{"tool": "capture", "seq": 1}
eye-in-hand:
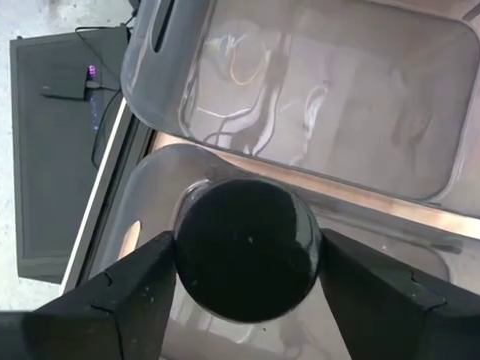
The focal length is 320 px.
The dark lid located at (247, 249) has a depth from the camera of 93 millimeters.
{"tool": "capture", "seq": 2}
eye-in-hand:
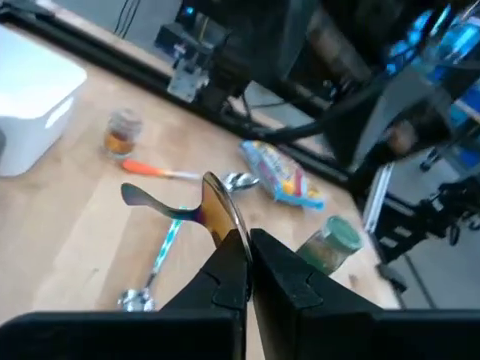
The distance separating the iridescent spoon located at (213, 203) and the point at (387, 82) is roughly 109 millimeters.
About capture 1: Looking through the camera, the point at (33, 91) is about 576 millimeters away.
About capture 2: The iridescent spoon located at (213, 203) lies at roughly 127 millimeters from the camera.
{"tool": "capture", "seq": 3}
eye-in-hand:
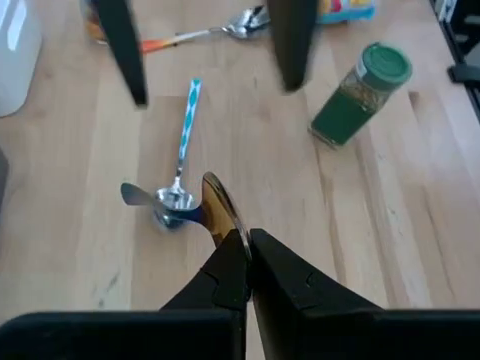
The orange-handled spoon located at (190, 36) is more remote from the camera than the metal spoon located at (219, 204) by 264 millimeters.
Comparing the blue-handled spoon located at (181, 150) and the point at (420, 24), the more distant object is the point at (420, 24).
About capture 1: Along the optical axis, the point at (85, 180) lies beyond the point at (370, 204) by 352 millimeters.
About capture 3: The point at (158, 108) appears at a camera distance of 338 millimeters.
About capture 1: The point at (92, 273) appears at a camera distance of 194 millimeters.
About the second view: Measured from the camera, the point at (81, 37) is 563 millimeters away.
